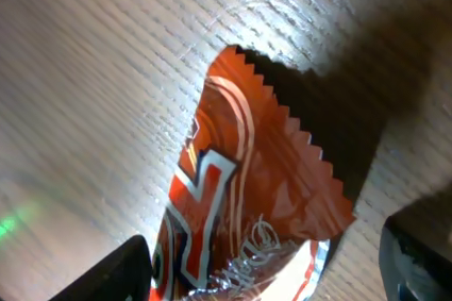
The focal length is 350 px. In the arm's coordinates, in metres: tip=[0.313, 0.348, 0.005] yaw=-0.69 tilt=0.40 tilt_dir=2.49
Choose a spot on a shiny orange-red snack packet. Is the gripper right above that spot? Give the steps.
Shiny orange-red snack packet: at (258, 204)
Where the gripper would land: (256, 260)
Error right in the image ≈ 0.004 m
Error up in the image ≈ 0.028 m
Image right, in the arm's axes = (cos(yaw), sin(yaw)) = (cos(-0.69), sin(-0.69)) = (0.771, -0.637)
Image up, in the arm's axes = (-sin(yaw), cos(yaw)) = (0.637, 0.771)
Move = error right · image right + error up · image up = 0.004 · (0.771, -0.637) + 0.028 · (0.637, 0.771) = (0.021, 0.019) m
Goal = tip + move = (0.313, 0.348) + (0.021, 0.019) = (0.334, 0.367) m
Length of the move = √(0.021² + 0.019²) = 0.028 m
Lined up (within 0.02 m)? 0.028 ≥ 0.02, so no
